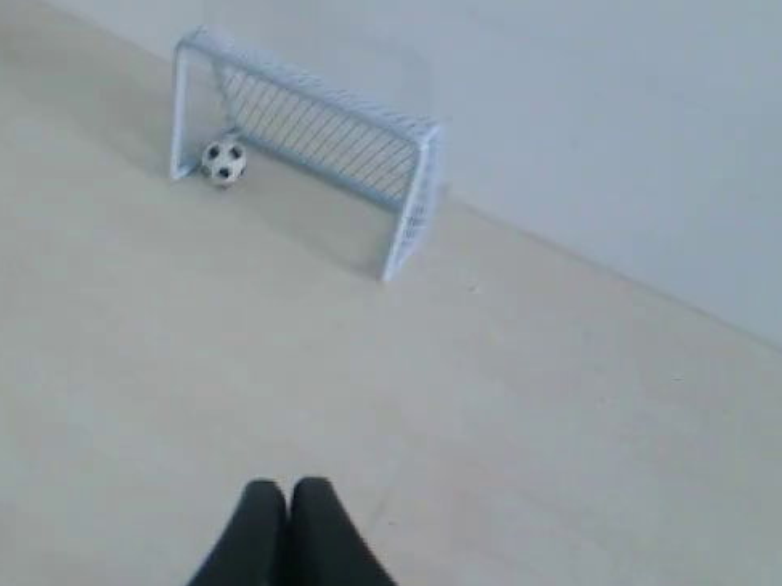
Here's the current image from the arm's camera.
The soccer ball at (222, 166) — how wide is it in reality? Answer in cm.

3.9cm

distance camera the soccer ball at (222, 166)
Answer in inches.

26.0in

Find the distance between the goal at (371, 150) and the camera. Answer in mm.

662mm

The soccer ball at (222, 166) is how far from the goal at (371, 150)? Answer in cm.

12.5cm

